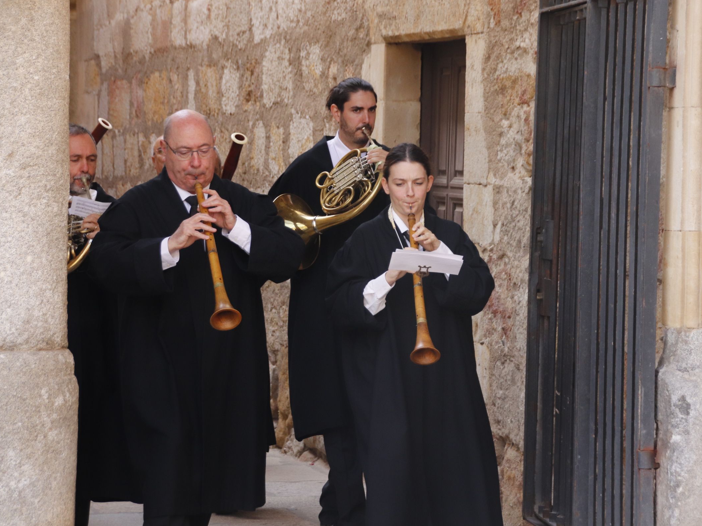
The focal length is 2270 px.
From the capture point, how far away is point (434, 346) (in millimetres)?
7381

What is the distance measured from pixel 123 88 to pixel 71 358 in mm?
12411

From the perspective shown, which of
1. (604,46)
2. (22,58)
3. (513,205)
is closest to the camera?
(22,58)

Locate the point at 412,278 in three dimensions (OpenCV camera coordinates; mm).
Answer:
(216, 55, 7929)

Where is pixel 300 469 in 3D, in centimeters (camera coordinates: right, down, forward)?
(-28, 116, 1274)

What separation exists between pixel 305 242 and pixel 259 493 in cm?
137

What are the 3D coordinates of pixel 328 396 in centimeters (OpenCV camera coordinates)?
(-10, 59, 991)

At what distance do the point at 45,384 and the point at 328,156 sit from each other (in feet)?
13.2

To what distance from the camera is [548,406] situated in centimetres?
850

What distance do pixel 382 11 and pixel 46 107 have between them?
16.7 feet

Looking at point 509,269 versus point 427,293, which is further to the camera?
point 509,269

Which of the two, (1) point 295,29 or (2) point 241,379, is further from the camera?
(1) point 295,29

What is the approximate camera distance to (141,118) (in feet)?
59.2

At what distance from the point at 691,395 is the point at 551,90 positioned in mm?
1757

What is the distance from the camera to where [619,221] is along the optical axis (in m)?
7.38

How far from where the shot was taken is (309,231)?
382 inches

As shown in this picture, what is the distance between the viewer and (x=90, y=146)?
9.98 metres

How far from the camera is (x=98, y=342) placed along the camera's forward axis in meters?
9.57

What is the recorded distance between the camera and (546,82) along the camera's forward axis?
845 cm

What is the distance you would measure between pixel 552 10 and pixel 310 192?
227cm

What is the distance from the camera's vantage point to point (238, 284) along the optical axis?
28.9 ft

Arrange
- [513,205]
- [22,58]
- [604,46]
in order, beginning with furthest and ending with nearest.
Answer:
[513,205] → [604,46] → [22,58]
